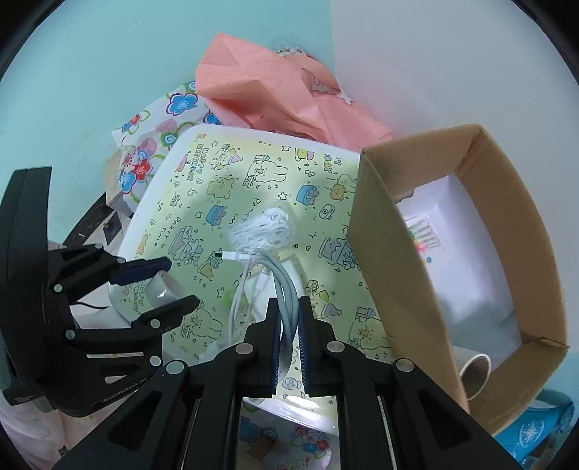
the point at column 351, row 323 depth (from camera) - 25.0 cm.
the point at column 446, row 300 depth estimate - 21.2 cm.
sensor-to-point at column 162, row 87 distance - 40.0 cm.
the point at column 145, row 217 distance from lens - 33.9 cm.
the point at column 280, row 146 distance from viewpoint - 33.3 cm.
